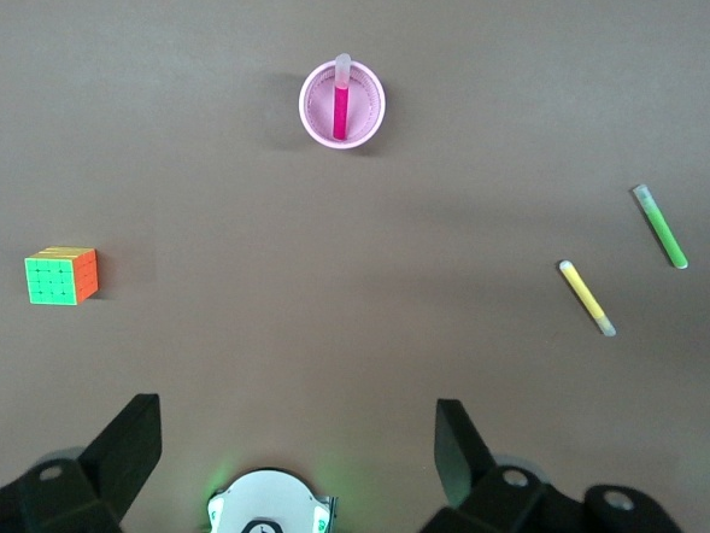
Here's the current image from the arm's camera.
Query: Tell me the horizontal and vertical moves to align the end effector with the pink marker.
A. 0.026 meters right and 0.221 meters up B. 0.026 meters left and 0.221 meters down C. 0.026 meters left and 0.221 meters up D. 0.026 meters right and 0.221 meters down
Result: A
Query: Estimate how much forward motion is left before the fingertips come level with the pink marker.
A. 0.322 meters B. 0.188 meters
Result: A
